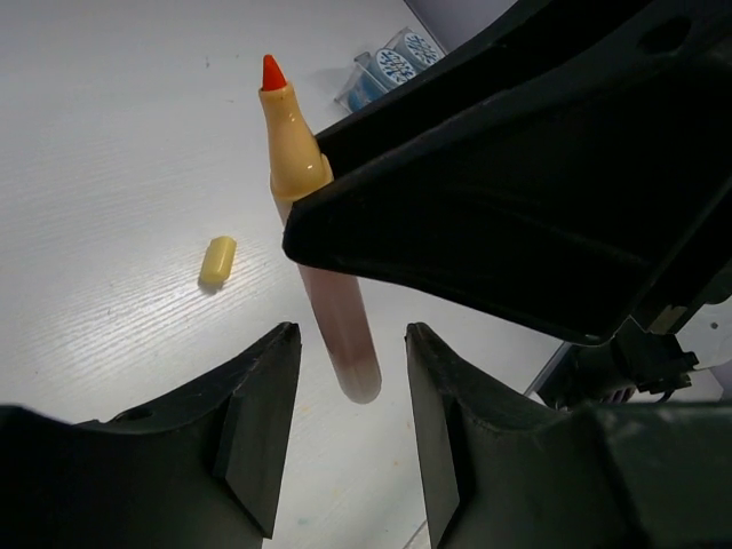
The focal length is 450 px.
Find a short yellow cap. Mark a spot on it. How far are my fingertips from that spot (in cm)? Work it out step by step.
Where the fingertips would meet: pixel (351, 330), depth ≈ 14.9 cm
Short yellow cap: pixel (217, 261), depth ≈ 37.5 cm
Ahead = object depth - fingertip depth = 37.5 - 14.9 = 22.6 cm
Right of the fingertips ≈ -12.1 cm
Down from the fingertips ≈ -3.3 cm
Straight-line distance = √(ahead² + right² + down²) = √(22.6² + (-12.1)² + (-3.3)²) = 25.8 cm
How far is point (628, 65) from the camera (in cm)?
7.6
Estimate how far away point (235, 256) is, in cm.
40.4
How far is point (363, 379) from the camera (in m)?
0.138
